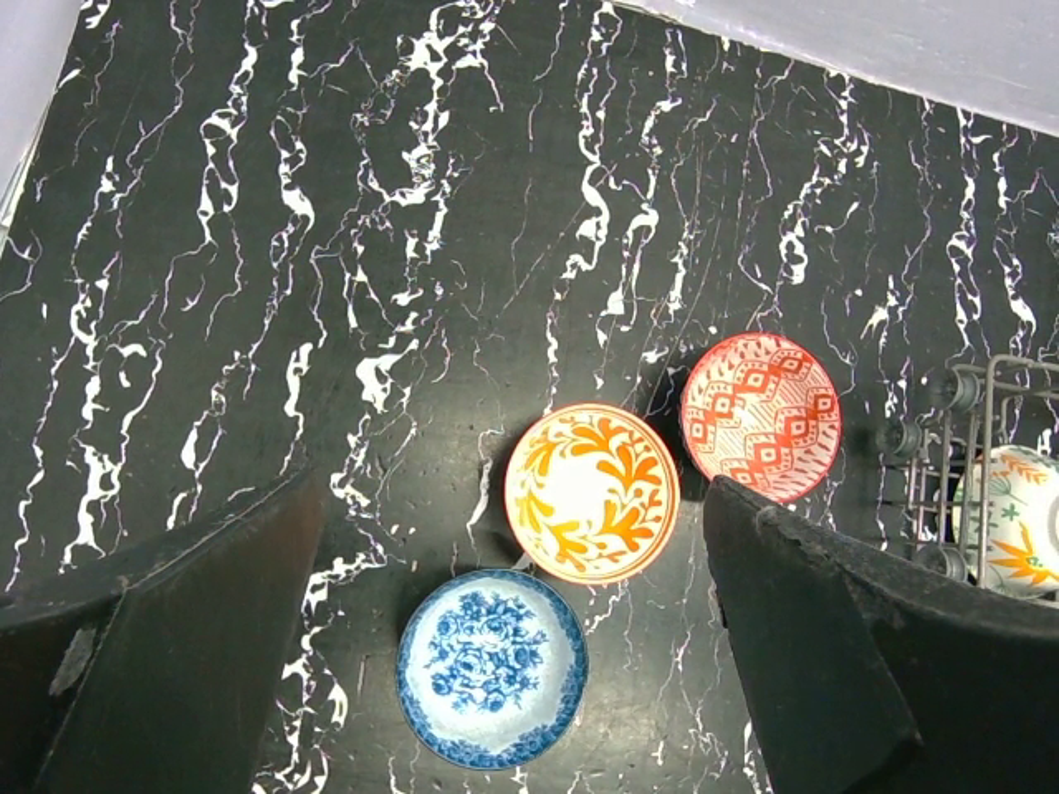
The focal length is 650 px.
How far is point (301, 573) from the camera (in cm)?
13.6
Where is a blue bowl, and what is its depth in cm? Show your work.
Position in the image: (493, 657)
Edge pixels: (397, 669), (586, 669)
Apparent size = 586 - 397 = 189 px
Real size ≈ 11.5 cm
Distance = focal length * real size / apparent size = 650 * 11.5 / 189 = 39.6 cm
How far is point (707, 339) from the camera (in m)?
0.503
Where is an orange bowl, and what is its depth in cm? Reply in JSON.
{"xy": [589, 483], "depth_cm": 45.7}
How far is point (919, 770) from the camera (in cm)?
7.1
